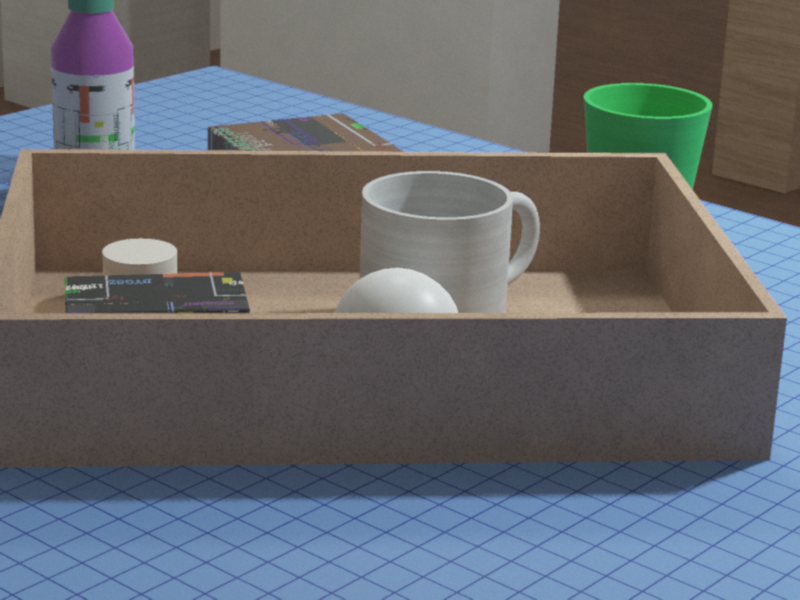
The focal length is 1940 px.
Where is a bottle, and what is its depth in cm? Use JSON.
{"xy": [92, 80], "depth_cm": 127.1}
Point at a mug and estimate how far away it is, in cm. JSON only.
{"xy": [448, 243], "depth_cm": 101.5}
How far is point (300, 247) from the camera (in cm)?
115.2
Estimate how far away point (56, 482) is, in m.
0.90
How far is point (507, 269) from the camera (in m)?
1.05
